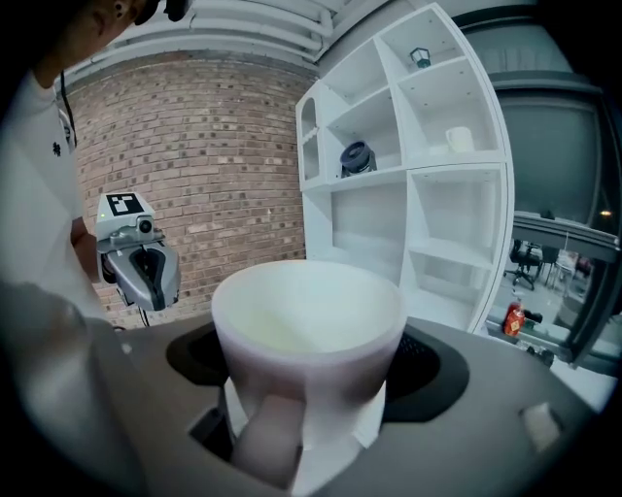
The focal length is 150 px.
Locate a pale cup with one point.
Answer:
(306, 320)

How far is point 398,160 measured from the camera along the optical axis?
61.0 centimetres

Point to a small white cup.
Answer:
(460, 139)

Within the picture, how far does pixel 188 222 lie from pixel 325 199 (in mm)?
935

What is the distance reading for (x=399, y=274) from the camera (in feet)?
2.40

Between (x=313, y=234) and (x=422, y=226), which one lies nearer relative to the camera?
(x=422, y=226)

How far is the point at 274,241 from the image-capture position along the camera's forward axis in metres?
1.07

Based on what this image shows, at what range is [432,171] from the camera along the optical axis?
328mm

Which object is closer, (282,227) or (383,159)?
(383,159)

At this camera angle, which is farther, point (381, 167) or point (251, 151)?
point (251, 151)

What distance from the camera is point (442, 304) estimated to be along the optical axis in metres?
0.45

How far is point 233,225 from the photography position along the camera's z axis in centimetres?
89.8

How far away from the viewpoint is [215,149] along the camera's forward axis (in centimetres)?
73.5

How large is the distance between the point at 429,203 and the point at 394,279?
445mm

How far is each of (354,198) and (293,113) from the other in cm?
85.6

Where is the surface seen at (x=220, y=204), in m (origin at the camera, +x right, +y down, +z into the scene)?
(-0.581, -0.250, 0.826)

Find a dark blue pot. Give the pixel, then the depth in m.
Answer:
(356, 157), 0.601 m

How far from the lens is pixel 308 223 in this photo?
1029 millimetres

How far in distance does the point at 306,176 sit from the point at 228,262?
30.53 inches

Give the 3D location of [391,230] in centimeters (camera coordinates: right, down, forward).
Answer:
(44.3, -7.4, 76.3)
